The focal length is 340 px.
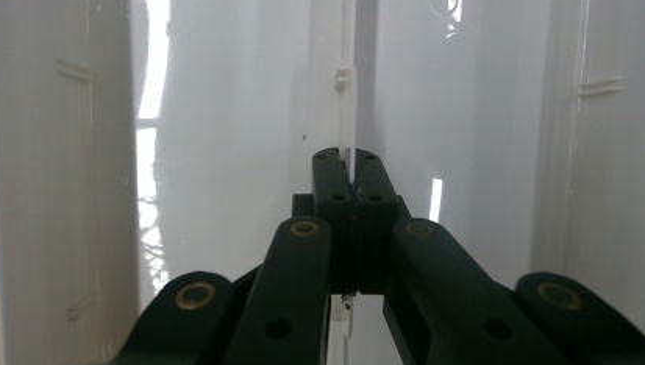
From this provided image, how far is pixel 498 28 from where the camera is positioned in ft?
0.578

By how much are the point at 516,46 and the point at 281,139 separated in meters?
0.132

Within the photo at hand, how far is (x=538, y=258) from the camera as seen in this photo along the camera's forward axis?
18.6cm

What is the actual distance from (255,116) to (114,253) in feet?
0.324

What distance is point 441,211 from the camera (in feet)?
0.600

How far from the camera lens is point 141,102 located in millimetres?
172

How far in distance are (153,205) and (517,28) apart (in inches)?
8.35

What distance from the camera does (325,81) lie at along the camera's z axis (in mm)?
171

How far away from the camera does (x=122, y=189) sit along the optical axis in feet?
0.561

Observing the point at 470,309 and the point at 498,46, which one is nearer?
the point at 470,309

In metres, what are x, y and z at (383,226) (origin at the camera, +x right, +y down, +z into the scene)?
(0.015, 0.011, 0.086)

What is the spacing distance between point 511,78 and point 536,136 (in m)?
0.034

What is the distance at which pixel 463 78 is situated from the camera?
178 mm

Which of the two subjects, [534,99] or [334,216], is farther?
[534,99]

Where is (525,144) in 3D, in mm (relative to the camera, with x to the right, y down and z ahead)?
(109, -21, 181)

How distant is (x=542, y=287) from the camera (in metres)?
0.061

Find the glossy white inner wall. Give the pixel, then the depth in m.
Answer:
[225,152], 0.175 m
